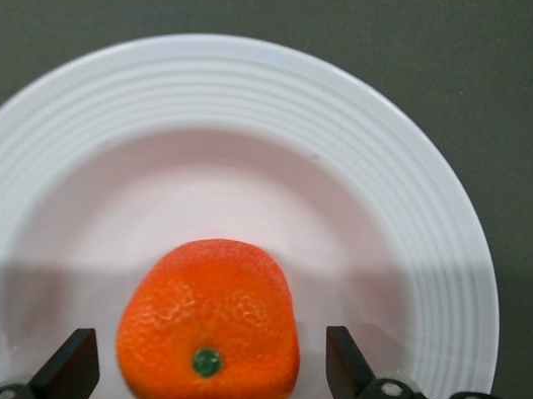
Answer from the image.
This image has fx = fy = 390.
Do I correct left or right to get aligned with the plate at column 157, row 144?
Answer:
left
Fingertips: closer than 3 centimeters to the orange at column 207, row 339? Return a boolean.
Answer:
False
